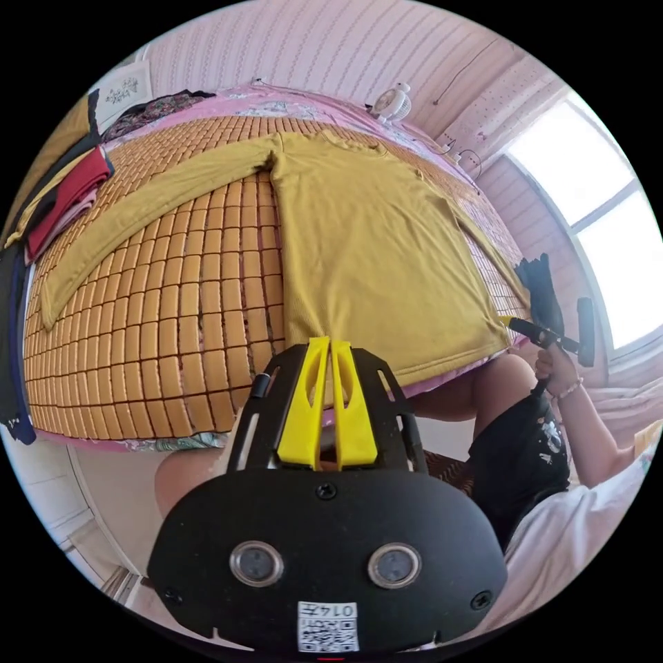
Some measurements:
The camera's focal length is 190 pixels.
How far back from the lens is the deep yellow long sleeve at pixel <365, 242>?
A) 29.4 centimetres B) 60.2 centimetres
A
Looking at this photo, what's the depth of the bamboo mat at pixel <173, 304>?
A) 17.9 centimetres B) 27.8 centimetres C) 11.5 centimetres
A
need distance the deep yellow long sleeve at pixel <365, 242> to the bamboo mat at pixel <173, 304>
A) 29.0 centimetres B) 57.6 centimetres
A
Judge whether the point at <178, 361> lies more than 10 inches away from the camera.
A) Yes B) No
B
